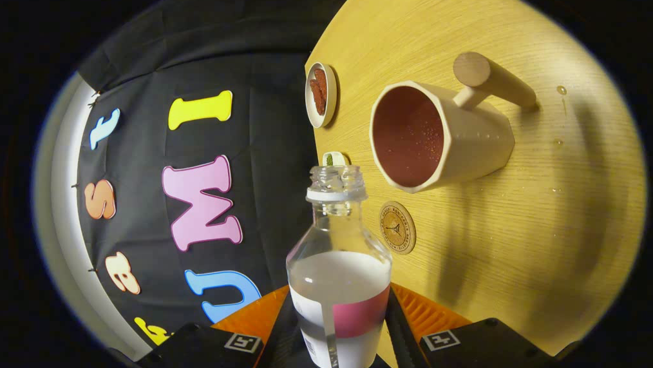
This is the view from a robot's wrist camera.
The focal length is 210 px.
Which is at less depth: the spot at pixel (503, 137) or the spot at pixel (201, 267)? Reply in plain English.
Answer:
The nearer one is the spot at pixel (503, 137).
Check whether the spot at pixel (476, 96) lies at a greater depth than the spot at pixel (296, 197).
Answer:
no
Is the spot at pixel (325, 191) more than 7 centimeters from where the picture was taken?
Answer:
yes
